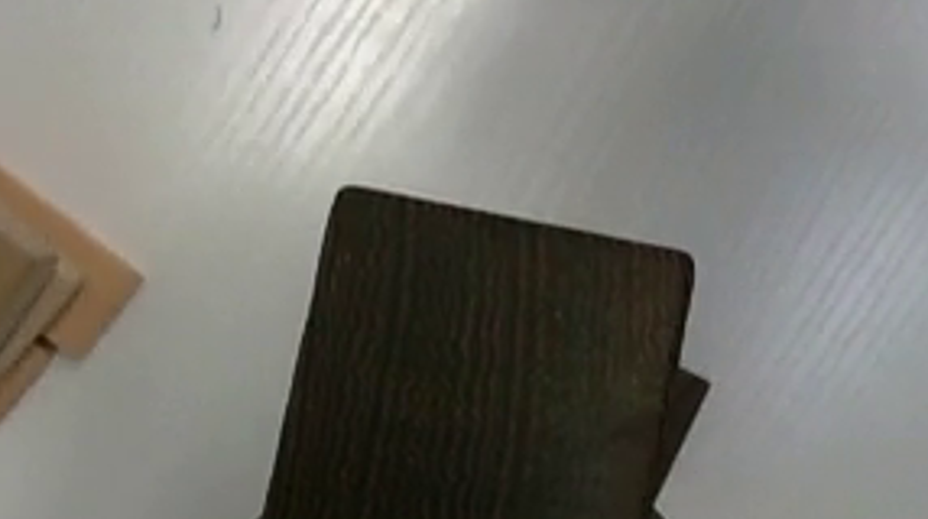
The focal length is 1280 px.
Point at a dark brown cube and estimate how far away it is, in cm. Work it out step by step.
Location: (472, 433)
Opposite edges: (300, 366), (659, 436)
Span in the image = sqrt((659 - 300)^2 + (436 - 366)^2) = 366 px
Actual span ≈ 3.2 cm
Depth = focal length * actual span / span in the image = 1280 * 3.2 / 366 = 11.2 cm
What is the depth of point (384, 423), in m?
0.109
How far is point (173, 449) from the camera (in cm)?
31.5
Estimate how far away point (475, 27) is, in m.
0.316
